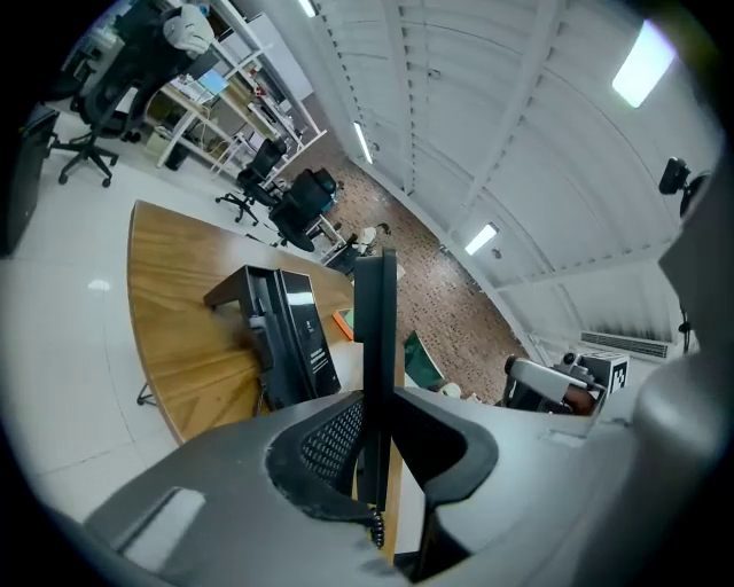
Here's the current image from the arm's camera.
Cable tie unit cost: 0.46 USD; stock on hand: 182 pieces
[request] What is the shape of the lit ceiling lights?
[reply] Rectangular.
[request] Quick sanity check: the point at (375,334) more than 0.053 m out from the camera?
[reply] yes
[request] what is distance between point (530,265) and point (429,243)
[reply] They're about 2.05 m apart.
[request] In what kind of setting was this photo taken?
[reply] The photo was taken in a large indoor workspace with a brick wall and a white ceiling.
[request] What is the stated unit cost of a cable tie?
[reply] The stated unit cost of a cable tie is 0.46 USD.
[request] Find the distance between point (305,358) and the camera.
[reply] Roughly 0.19 m.
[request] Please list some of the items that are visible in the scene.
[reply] Office chairs, a wooden table, shelving, a black device and ceiling lights.
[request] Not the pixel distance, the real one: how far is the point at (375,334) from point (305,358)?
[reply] ~0.13 m
